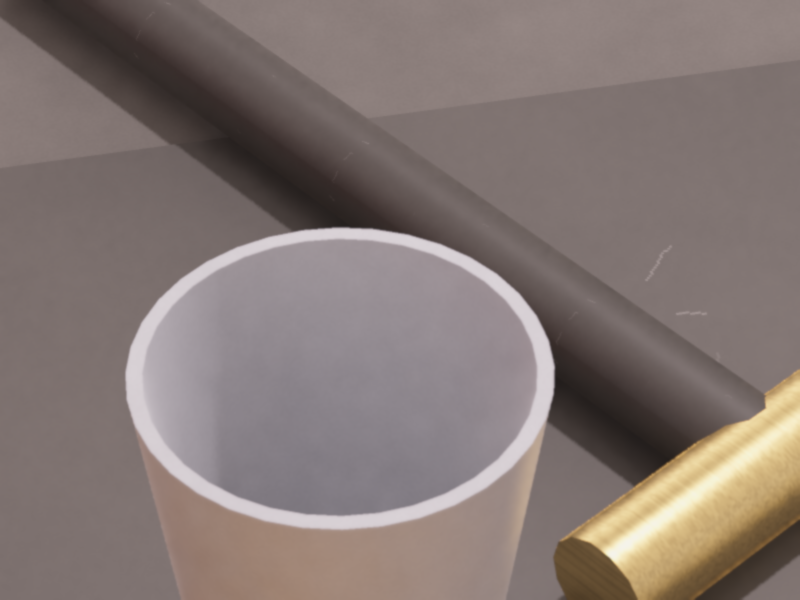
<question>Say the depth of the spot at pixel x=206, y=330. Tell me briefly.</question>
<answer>Around 51.2 cm.</answer>
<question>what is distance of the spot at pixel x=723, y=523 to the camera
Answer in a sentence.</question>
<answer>It's about 56.4 cm away.</answer>
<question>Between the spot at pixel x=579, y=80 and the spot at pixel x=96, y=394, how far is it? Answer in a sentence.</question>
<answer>That's roughly 17.1 cm.</answer>
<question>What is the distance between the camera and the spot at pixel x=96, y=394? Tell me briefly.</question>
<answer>About 62.3 cm.</answer>
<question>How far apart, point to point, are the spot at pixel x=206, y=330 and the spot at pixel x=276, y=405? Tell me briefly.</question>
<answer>Roughly 3.0 cm in a straight line.</answer>
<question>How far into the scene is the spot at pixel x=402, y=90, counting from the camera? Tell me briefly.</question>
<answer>Maybe 70.9 cm.</answer>
